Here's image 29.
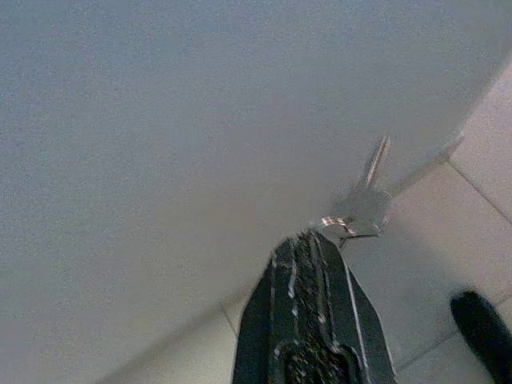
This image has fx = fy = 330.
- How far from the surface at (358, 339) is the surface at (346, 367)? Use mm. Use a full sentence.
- Measured point to point, the surface at (346, 367) and the surface at (358, 339) are 7mm apart.
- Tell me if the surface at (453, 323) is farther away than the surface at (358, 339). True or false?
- true
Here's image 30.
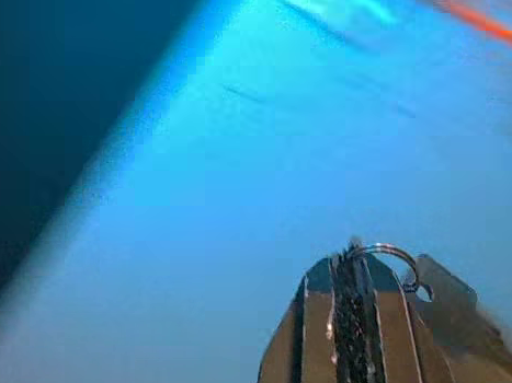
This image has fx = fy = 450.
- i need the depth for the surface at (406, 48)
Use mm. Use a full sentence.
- Along the camera's viewing axis, the surface at (406, 48) is 134mm out.
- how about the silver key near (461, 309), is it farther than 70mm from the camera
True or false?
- true
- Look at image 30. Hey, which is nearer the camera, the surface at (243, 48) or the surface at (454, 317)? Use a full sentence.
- The nearer to the camera, of the surface at (243, 48) and the surface at (454, 317), is the surface at (454, 317).
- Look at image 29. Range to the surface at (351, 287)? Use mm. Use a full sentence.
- The distance from the camera to the surface at (351, 287) is 77mm.
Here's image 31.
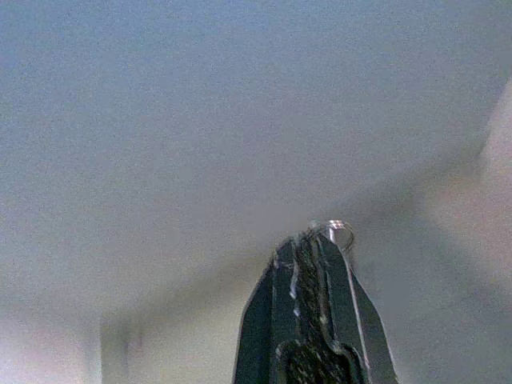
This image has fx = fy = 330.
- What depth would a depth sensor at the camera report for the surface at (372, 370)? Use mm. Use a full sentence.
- In this image, the depth of the surface at (372, 370) is roughly 64mm.
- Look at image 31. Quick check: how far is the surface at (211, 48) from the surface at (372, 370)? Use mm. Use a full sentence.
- The straight-line distance between the surface at (211, 48) and the surface at (372, 370) is 327mm.
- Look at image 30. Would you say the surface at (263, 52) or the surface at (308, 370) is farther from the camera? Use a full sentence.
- Given the surface at (263, 52) and the surface at (308, 370), the farther one from the lens is the surface at (263, 52).
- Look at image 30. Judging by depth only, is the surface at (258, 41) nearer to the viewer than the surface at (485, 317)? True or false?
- false
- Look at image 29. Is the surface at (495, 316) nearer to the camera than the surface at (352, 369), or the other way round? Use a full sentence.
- Of the two, the surface at (352, 369) and the surface at (495, 316), the one nearest the camera is the surface at (352, 369).
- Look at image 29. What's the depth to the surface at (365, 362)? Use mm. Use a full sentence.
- The camera depth at the surface at (365, 362) is 67mm.
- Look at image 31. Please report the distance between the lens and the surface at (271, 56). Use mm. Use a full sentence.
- Looking through the camera, the surface at (271, 56) is about 354mm away.
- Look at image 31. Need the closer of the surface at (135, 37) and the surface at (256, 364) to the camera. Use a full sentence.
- Out of the surface at (135, 37) and the surface at (256, 364), closest to the camera is the surface at (256, 364).
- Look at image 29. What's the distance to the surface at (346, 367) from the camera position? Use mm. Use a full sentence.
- The camera sees the surface at (346, 367) at a depth of 67mm.
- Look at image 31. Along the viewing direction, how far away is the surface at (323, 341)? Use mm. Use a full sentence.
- The surface at (323, 341) lies at roughly 65mm from the camera.
